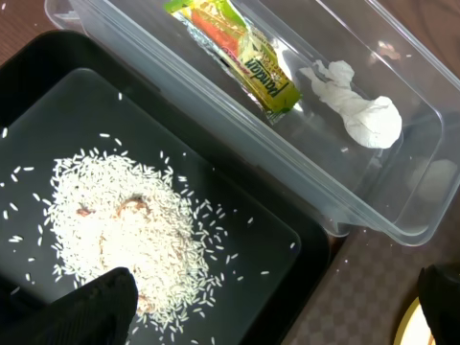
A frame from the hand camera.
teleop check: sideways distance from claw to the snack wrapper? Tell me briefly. Something like 3.2 cm to the left.
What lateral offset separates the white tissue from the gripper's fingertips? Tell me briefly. Estimate: 7.7 cm to the right.
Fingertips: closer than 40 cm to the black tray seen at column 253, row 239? Yes
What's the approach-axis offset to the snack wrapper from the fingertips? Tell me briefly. 22.4 cm more.
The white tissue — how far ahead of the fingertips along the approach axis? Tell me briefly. Roughly 21.0 cm.
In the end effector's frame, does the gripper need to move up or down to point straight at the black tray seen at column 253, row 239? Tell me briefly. Move the gripper down.
